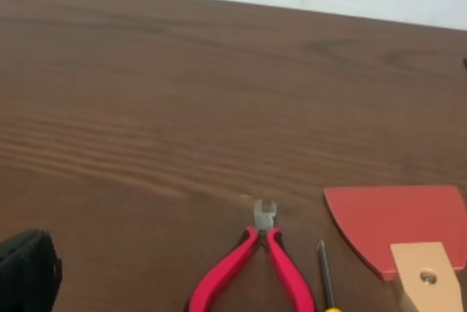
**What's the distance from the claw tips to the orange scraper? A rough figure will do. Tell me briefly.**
About 23 centimetres.

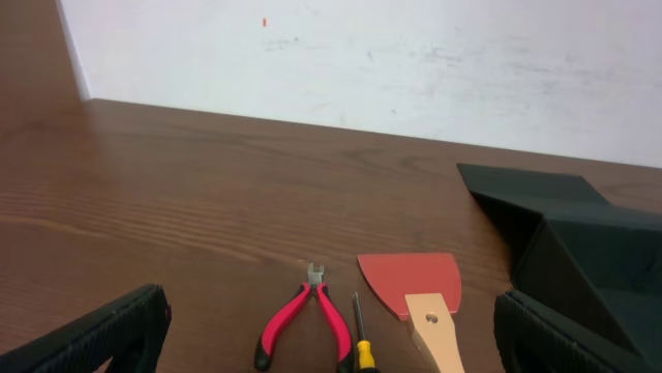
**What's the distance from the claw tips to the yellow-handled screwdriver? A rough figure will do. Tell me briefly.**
About 18 centimetres.

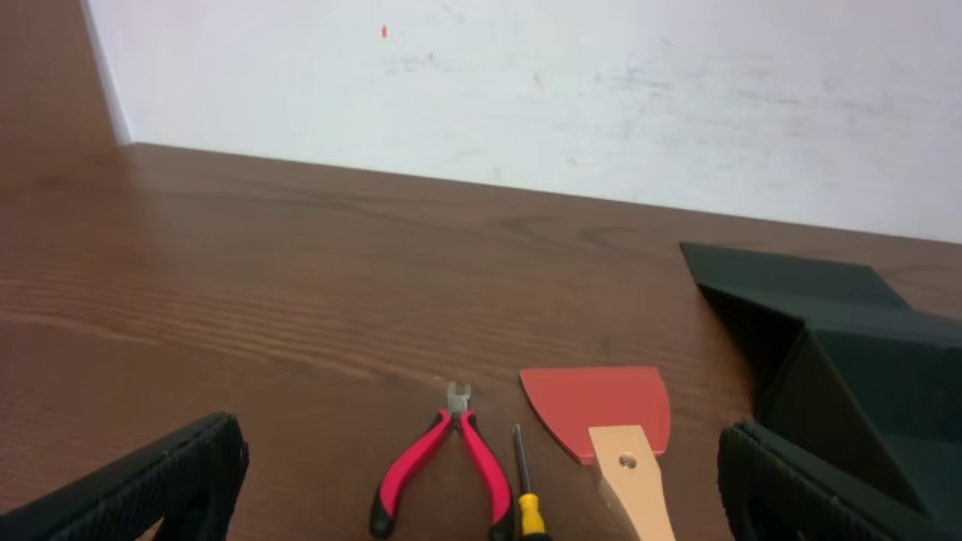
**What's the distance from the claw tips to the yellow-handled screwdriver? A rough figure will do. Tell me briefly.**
About 18 centimetres.

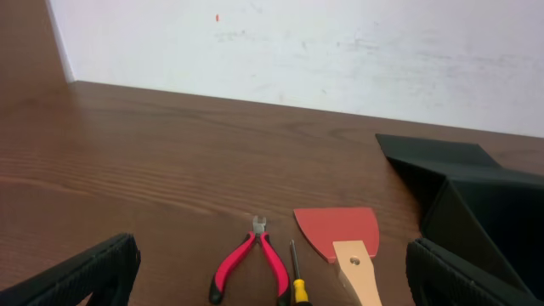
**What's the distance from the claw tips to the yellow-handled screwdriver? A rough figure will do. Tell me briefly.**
About 18 centimetres.

